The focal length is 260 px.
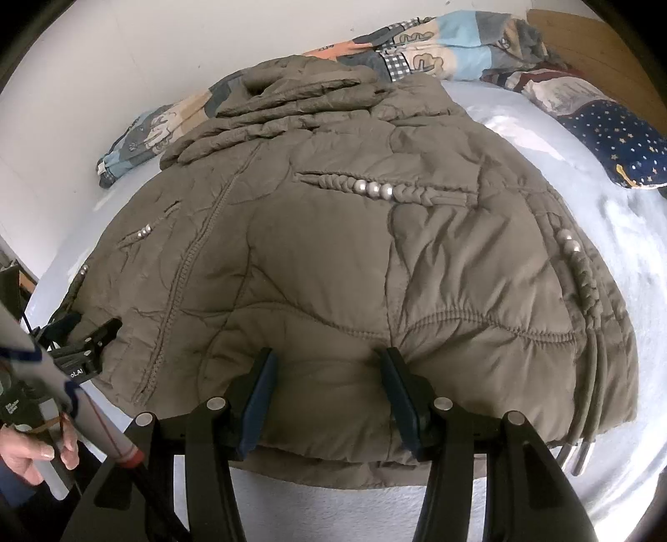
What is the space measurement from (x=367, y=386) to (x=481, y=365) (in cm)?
5.1

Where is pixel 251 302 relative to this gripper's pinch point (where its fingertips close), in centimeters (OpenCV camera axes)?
(-4.5, -2.8, 1.2)

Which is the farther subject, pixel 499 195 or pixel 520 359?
pixel 499 195

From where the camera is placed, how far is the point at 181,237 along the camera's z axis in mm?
190

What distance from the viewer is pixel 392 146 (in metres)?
0.195

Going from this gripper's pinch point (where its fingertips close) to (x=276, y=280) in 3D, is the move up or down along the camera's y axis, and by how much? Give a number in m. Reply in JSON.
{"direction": "up", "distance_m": 0.040}

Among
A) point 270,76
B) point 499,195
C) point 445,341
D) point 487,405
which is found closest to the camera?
point 487,405

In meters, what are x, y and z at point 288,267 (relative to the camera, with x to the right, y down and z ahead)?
(-0.023, -0.011, 0.144)

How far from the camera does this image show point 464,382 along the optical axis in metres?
0.091

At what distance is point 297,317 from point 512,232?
125 millimetres

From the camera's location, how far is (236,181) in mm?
219

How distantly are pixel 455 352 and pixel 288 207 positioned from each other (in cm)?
13.7

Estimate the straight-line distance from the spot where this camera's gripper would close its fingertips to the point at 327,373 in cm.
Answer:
1.8

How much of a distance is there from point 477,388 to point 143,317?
0.212 metres

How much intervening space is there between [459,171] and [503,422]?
0.159 meters

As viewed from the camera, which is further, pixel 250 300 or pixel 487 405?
pixel 250 300

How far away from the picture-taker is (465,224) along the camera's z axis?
0.418 ft

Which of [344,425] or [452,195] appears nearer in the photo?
[344,425]

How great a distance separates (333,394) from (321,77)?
0.350 metres

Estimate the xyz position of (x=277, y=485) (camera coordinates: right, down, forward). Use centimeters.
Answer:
(-2.9, 11.0, 10.9)

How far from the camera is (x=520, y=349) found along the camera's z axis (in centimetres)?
8.7

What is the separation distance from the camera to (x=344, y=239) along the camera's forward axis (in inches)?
5.70

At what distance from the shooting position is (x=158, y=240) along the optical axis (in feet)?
0.663

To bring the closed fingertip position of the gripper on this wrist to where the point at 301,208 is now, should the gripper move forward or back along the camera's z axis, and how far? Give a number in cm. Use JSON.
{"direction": "forward", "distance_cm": 3.7}

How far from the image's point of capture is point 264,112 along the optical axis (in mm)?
281

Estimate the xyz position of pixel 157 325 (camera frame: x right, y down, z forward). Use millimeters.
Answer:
(-118, 26, 147)

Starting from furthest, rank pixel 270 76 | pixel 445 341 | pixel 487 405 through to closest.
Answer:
pixel 270 76
pixel 445 341
pixel 487 405
